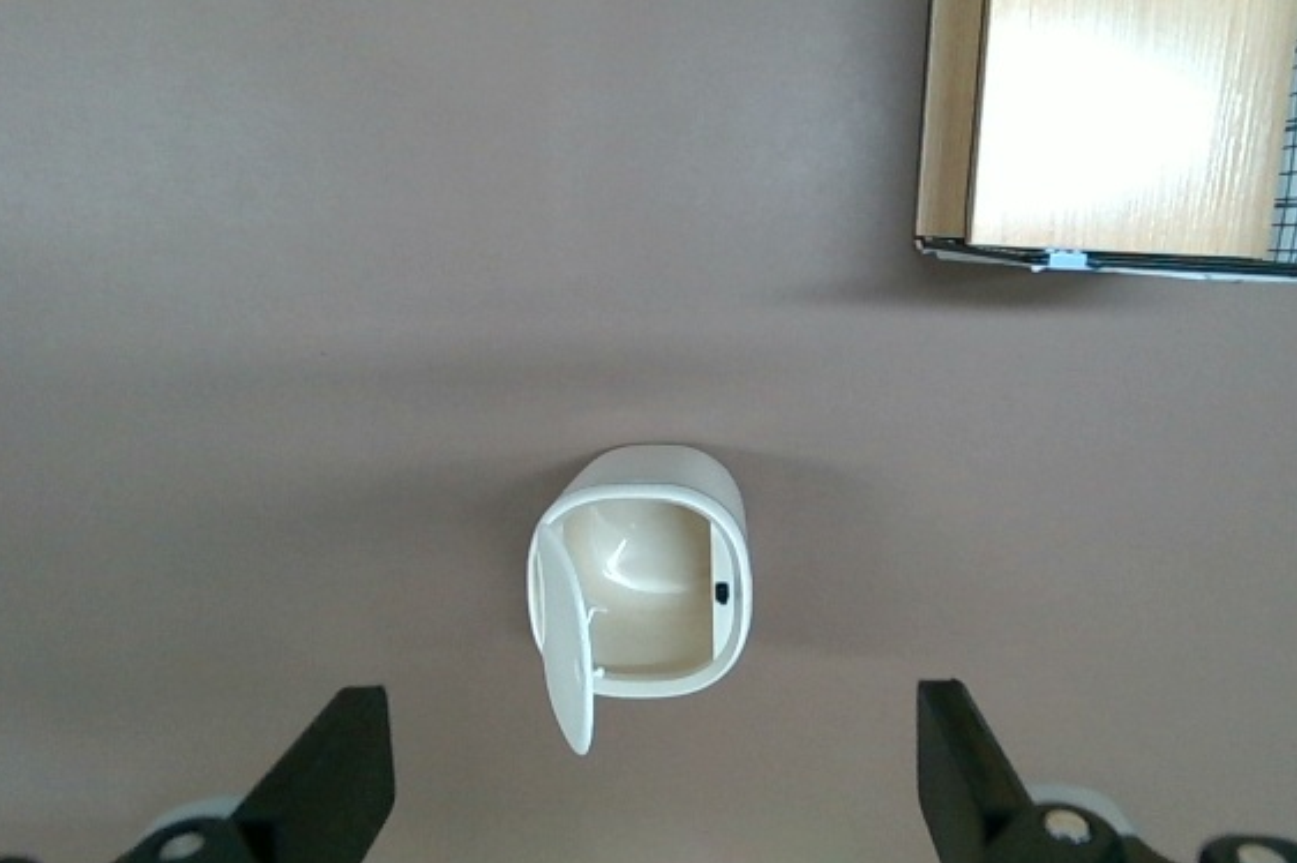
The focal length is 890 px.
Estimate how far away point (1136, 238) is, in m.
0.46
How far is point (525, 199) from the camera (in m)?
0.61
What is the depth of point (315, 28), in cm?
59.5
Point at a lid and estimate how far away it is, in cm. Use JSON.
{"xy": [561, 626], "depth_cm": 51.7}
